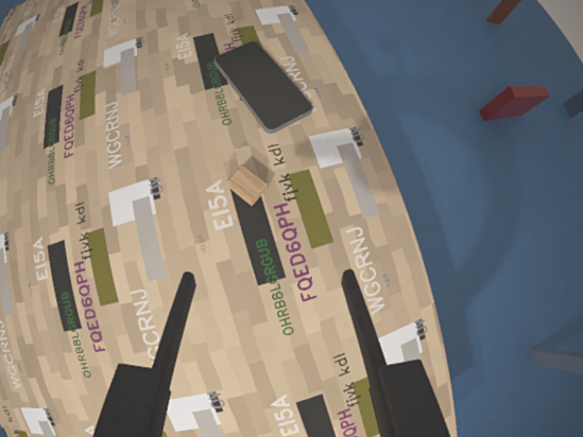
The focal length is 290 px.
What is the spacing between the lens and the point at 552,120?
1.472 m

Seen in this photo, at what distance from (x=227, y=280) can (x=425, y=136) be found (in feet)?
4.103

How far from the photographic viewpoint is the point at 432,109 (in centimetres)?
127.0

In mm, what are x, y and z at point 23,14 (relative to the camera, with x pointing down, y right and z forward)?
(-486, -624, 336)

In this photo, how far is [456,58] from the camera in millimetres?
1397

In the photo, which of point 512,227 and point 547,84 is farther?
point 547,84

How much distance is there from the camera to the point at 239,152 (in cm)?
32.6

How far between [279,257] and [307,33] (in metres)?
0.336

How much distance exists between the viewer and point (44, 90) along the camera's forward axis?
12.18 inches

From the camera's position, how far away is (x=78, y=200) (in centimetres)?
28.9

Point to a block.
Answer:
(246, 185)

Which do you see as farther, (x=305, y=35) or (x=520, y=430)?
(x=520, y=430)

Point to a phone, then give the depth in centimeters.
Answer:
(263,86), 33.9 centimeters

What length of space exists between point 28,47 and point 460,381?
1828mm

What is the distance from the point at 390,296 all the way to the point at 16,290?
487 mm

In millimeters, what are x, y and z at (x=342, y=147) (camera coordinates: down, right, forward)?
(-87, 63, 344)

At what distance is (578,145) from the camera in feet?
4.891

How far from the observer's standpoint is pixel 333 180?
1.094 feet

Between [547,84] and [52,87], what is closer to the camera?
[52,87]
